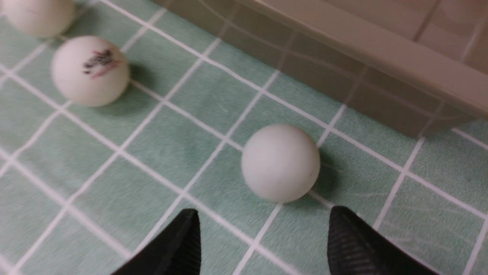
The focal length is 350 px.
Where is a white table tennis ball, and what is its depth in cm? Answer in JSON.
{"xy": [280, 162], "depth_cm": 17.7}
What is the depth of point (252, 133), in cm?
22.2
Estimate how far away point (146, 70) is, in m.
0.246
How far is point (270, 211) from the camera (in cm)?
19.9
